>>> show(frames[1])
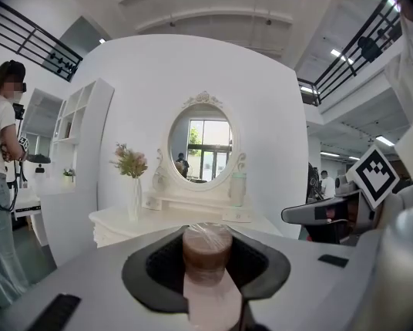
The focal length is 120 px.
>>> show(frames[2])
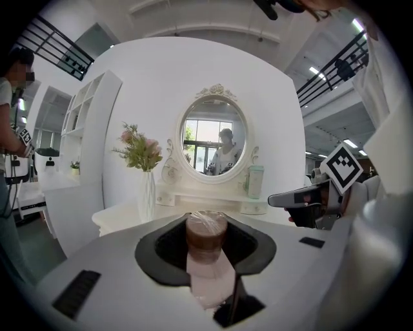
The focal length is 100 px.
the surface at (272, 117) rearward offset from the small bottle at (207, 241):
546 millimeters
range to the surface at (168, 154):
627 millimeters
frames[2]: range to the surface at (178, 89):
641 millimeters
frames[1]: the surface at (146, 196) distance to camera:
675 millimeters
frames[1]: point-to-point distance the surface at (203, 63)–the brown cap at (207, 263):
1248 millimeters
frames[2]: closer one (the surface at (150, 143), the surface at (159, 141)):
the surface at (150, 143)
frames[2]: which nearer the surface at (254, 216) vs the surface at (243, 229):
the surface at (243, 229)
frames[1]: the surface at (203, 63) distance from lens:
848 millimeters
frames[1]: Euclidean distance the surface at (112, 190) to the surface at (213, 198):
930 millimeters
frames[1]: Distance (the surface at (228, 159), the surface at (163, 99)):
718 millimeters
